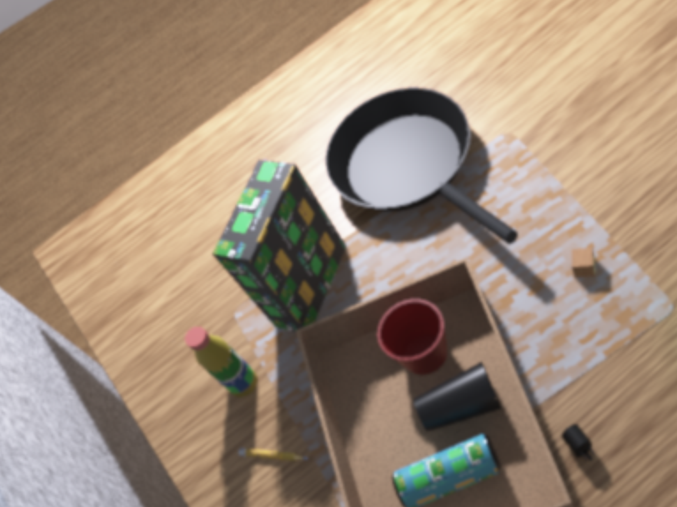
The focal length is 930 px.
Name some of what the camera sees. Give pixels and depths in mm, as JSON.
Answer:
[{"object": "cup", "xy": [414, 336], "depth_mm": 1314}, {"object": "can", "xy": [446, 472], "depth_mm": 1142}, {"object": "box", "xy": [281, 246], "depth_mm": 1292}, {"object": "bottle", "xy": [221, 363], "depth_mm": 1297}]

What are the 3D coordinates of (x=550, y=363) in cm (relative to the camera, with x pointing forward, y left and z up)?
(123.0, -28.7, -14.8)

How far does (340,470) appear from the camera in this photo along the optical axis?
1180 millimetres

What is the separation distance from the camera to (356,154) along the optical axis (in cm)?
154.9

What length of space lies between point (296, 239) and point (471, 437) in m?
0.369

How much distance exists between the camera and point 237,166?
1632 mm

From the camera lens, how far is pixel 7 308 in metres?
1.658

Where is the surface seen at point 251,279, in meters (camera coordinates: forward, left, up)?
(1.286, 0.116, -0.037)

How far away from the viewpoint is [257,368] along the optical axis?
4.571 ft

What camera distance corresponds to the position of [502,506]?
1.144 m

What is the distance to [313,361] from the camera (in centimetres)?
131.3

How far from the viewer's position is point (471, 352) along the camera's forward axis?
127.8 cm
